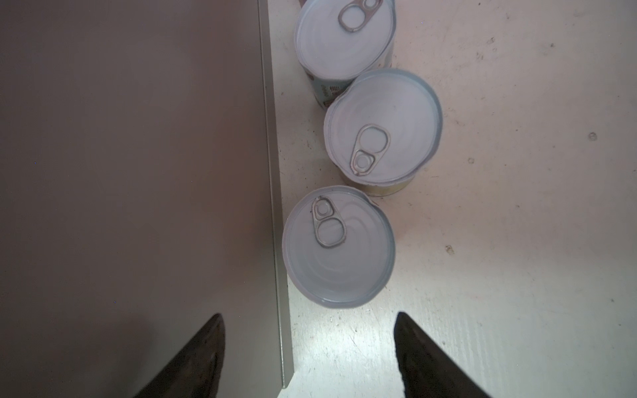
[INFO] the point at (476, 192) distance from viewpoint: 0.180 m
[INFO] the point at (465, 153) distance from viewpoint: 0.185 m
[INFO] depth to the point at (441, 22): 0.200 m
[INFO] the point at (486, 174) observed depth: 0.179 m
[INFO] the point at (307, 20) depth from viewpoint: 0.169 m
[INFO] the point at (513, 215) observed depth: 0.172 m
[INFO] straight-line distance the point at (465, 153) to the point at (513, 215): 0.056 m
